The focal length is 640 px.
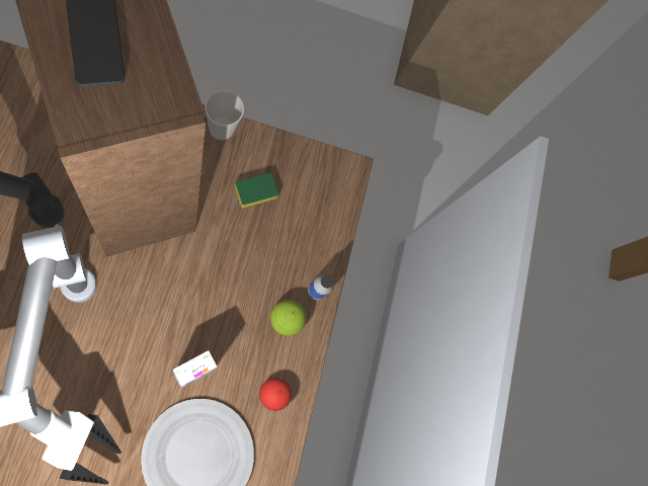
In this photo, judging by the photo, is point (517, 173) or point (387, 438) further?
point (387, 438)

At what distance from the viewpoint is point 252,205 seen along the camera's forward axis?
5.185ft

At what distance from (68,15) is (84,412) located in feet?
2.78

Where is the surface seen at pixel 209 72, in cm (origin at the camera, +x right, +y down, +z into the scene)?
(-41.8, -62.0, 232.0)

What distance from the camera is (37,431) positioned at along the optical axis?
42.67 inches

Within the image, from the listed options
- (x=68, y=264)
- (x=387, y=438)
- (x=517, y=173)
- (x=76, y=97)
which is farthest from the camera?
(x=387, y=438)

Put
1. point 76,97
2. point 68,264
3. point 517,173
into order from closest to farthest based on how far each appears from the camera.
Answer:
point 76,97
point 68,264
point 517,173

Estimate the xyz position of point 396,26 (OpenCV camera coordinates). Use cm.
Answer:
(28.2, -84.6, 253.9)

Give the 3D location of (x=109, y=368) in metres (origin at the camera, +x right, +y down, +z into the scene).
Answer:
(-0.479, 0.280, 1.418)

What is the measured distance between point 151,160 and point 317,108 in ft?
4.67

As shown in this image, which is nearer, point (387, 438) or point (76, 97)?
point (76, 97)

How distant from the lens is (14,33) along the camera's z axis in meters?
2.20

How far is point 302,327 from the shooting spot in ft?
4.85

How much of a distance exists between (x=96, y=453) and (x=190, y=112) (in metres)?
0.82

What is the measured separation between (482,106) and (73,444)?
190.8 centimetres

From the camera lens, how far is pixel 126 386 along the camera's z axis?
141.6 cm

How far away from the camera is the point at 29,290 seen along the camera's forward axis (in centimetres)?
104.9

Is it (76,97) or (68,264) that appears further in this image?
(68,264)

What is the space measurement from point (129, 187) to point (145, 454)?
2.032 ft

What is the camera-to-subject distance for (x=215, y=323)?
149.3 cm

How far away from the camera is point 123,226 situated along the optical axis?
1298mm

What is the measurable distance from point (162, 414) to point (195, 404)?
0.08 meters

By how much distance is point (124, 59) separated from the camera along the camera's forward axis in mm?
954
